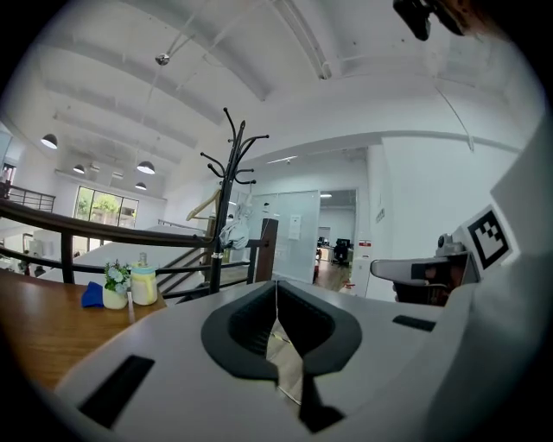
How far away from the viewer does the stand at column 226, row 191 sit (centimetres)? about 60.2 centimetres
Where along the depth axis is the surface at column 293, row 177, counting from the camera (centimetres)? about 355.1 centimetres
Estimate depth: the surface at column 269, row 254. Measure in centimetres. about 152.0 centimetres
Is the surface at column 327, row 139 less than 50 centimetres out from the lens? no
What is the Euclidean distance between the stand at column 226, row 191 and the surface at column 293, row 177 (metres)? about 3.212 metres
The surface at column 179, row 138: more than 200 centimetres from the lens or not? yes
